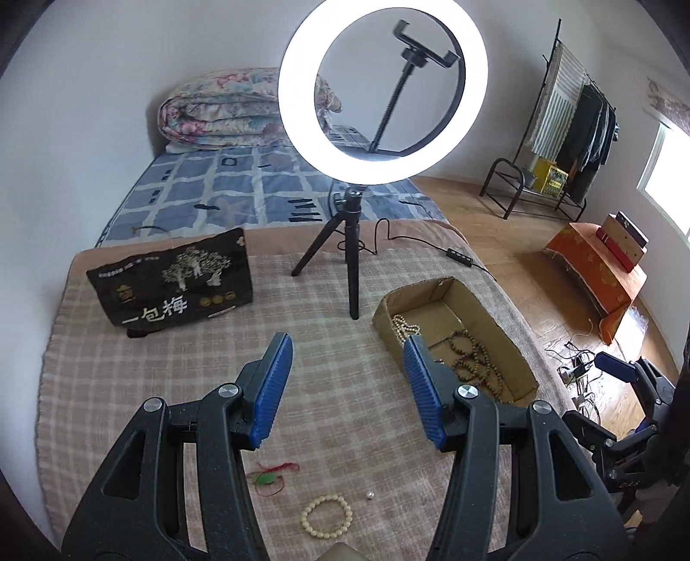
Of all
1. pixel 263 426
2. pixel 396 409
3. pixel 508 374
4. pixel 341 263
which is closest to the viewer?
pixel 263 426

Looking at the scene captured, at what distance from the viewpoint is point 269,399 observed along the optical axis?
80mm

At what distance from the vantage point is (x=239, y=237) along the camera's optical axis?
322 millimetres

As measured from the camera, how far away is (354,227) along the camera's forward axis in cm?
37.4

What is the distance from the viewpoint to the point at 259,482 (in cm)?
22.2

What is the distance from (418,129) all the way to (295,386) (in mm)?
1790

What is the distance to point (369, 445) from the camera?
28.1 centimetres

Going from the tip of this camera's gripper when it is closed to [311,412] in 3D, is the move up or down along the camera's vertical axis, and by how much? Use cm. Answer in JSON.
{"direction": "down", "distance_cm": 14.4}

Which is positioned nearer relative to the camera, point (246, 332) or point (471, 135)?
point (246, 332)

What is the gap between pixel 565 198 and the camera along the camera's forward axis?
1836 mm

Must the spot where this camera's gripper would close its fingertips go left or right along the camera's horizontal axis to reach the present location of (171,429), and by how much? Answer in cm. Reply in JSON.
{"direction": "left", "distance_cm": 5.4}

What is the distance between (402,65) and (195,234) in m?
1.535

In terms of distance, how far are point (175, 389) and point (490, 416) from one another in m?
0.365

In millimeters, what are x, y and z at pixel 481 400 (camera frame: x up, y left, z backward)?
(-40, -42, -68)

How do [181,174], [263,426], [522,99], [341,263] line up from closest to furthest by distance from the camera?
1. [263,426]
2. [341,263]
3. [181,174]
4. [522,99]

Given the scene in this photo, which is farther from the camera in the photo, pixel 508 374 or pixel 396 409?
pixel 508 374

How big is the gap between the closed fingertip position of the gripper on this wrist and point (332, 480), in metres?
0.238

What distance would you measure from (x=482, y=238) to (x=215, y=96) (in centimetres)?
147.5

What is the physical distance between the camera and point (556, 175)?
1.571 m

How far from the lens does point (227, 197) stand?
0.634 meters

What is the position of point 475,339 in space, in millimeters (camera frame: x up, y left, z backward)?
(-118, -228, -418)

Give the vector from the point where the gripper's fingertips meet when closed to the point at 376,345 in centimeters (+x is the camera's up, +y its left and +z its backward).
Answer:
(-7.8, -4.7, -26.4)

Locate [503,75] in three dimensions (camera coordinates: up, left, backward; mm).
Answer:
(1483, -1183, -1318)

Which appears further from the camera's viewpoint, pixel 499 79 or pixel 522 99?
pixel 522 99

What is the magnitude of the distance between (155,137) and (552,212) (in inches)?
129.63

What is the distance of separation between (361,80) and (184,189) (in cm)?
122.1

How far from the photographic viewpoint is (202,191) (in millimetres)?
647
